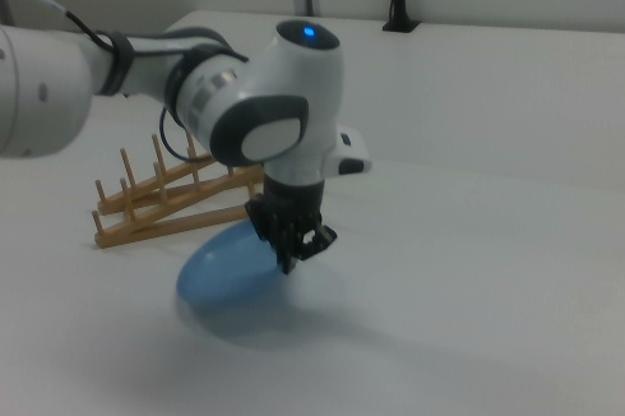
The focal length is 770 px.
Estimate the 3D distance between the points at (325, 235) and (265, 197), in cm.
9.1
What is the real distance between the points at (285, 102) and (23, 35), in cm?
26.6
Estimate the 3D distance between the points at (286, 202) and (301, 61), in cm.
19.6
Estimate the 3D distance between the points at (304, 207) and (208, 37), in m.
0.229
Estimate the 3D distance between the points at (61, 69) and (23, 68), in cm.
3.4
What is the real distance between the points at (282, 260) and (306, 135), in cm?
24.0
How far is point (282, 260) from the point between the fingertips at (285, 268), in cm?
1.8
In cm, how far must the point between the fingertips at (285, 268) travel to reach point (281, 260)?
2.1
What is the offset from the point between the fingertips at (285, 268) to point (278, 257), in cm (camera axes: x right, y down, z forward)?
-0.8, -1.7, -2.2
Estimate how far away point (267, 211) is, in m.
0.983
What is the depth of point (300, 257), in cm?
98.8
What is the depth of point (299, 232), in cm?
96.9
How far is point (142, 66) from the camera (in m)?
0.803
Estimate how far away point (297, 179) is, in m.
0.883
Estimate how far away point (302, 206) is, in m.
0.920
